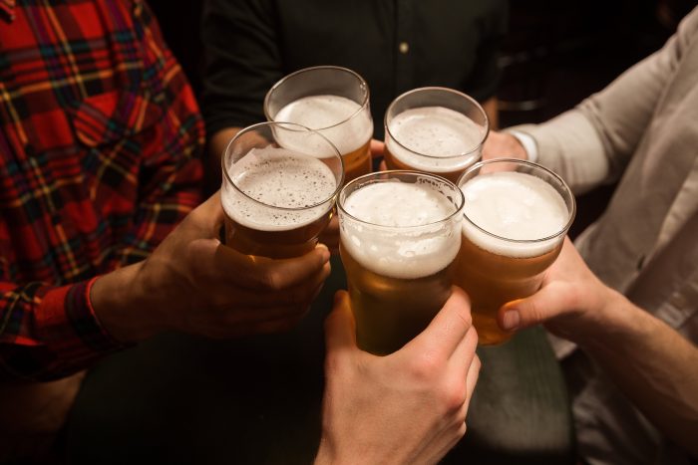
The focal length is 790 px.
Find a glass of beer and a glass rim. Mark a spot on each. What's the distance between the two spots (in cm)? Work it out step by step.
Glass of beer: at (510, 236), depth ≈ 54.4 cm
Glass rim: at (400, 172), depth ≈ 55.8 cm
Difference in the image plane ≈ 8.7 cm
Depth difference = 55.8 - 54.4 = 1.4 cm
Straight-line distance = √(difference in the image plane² + depth difference²) = √(8.7² + 1.4²) = 8.8 cm
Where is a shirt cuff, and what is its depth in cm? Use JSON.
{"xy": [73, 325], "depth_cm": 66.5}
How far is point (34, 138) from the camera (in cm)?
72.2
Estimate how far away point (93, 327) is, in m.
0.67
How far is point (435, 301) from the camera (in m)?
0.55
